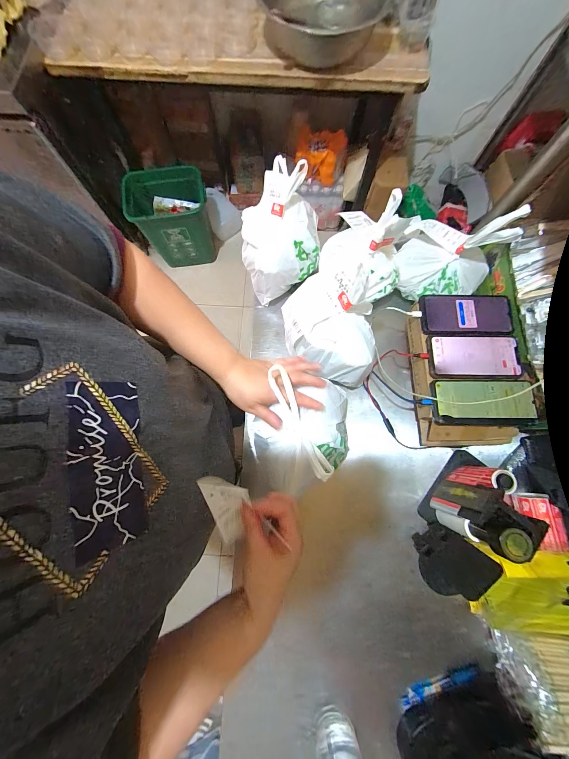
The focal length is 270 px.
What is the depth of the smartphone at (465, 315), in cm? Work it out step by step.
Opposite edges: (421, 316), (512, 316)
Actual size across the view ≈ 16.7 cm
Apparent size = 512 - 421 = 91 px
Distance from the camera = focal length · actual size / apparent size = 270 · 16.7 / 91 = 49.5 cm
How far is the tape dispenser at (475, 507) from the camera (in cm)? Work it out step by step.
Opposite edges: (433, 481), (546, 533)
Actual size across the view ≈ 20.4 cm
Apparent size = √((546 - 433)² + (533 - 481)²) = 124 px
Distance from the camera = focal length · actual size / apparent size = 270 · 20.4 / 124 = 44.4 cm
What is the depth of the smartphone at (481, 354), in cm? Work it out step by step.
Opposite edges: (429, 357), (517, 357)
Actual size across the view ≈ 15.5 cm
Apparent size = 517 - 429 = 88 px
Distance from the camera = focal length · actual size / apparent size = 270 · 15.5 / 88 = 47.6 cm
